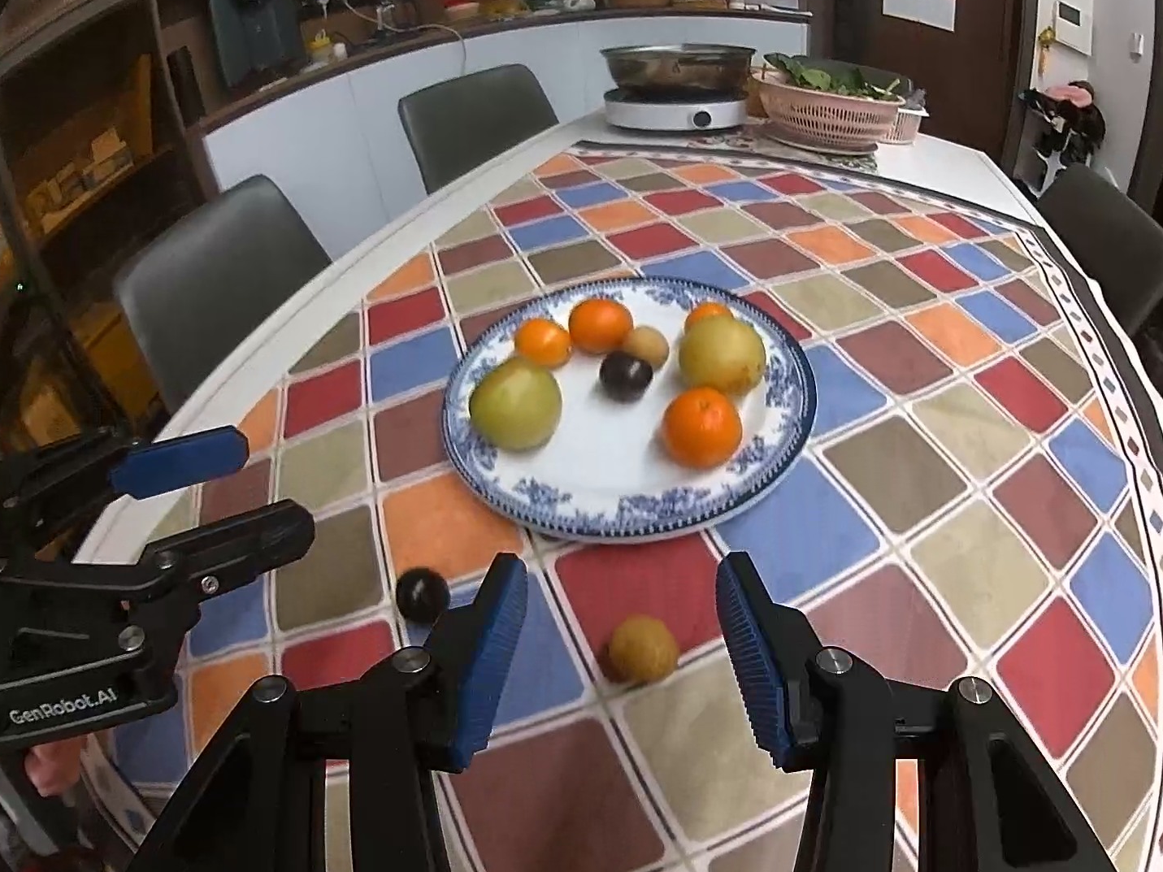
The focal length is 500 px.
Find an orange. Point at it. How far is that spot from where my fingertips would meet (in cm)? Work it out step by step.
Where the fingertips would meet: pixel (625, 569), depth ≈ 12.9 cm
Orange: pixel (701, 430), depth ≈ 23.5 cm
Forward = object depth − fingertip depth = 23.5 − 12.9 = 10.6 cm
Right of the fingertips ≈ 3.7 cm
Down from the fingertips ≈ -3.7 cm
Total distance = √(forward² + right² + down²) = √(10.6² + 3.7² + (-3.7)²) = 11.8 cm
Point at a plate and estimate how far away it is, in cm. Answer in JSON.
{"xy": [602, 481], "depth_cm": 25.0}
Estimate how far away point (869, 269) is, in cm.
38.7
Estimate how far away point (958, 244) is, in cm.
42.9
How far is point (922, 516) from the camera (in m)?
0.22
